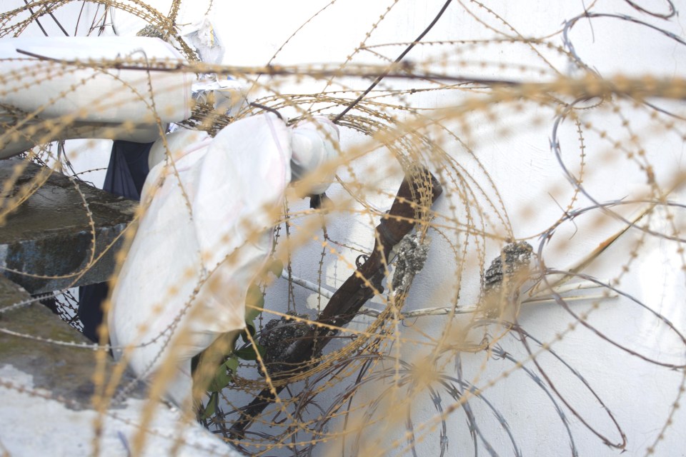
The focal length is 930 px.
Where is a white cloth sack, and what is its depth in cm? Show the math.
Position in the image: (202, 242)
Edge pixels: (138, 375), (262, 116)
Size in pixels = √((262 − 138)² + (375 − 116)²) = 287 px
Real size ≈ 70.0 cm
Distance = focal length × real size ÷ size in pixels = 930 × 70.0 ÷ 287 = 226.8 cm
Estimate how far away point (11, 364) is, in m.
2.133
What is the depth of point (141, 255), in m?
2.390
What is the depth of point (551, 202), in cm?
270.9
